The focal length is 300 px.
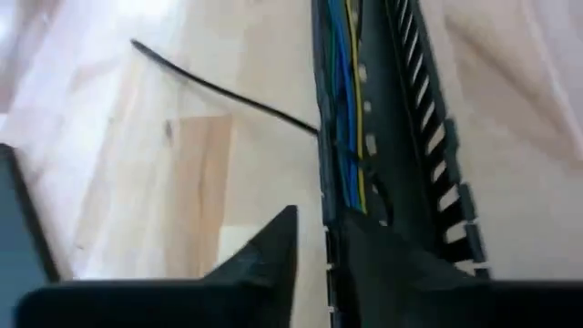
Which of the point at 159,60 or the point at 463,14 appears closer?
the point at 463,14

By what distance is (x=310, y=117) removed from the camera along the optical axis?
0.602 ft

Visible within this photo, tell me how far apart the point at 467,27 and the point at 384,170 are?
4.87 inches

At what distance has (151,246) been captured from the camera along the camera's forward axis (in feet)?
0.55

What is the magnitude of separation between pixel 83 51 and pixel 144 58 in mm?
62

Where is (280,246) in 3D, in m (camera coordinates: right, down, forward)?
(-0.003, 0.019, 0.073)

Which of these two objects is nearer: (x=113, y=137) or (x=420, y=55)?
(x=420, y=55)

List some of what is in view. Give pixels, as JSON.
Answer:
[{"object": "thin black strand", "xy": [218, 89]}, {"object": "cables", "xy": [351, 107]}]

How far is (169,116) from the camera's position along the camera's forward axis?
0.20m

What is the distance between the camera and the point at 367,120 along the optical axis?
15.7 cm

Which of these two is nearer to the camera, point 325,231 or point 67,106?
point 325,231

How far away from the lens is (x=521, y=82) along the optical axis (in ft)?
0.56

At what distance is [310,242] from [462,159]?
0.09 meters

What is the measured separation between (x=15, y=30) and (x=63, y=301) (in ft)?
1.18

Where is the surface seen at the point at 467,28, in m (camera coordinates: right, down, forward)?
(0.113, -0.090, 0.190)

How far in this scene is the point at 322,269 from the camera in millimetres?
148

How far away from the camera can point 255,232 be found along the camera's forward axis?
6.34 inches

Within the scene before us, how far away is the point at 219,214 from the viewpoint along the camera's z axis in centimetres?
16.8
